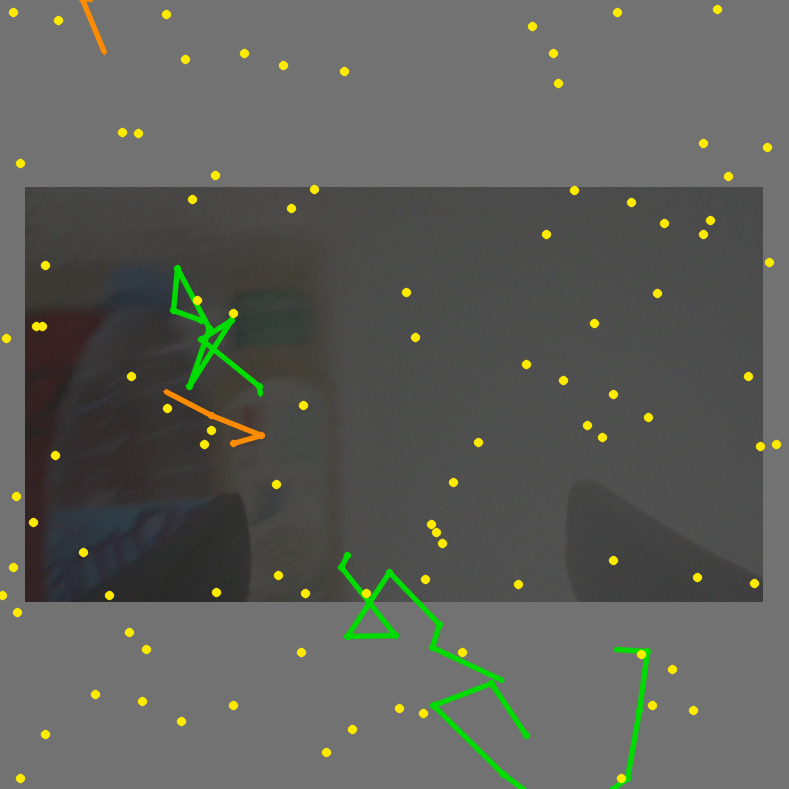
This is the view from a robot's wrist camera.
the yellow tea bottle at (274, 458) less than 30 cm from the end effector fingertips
Yes.
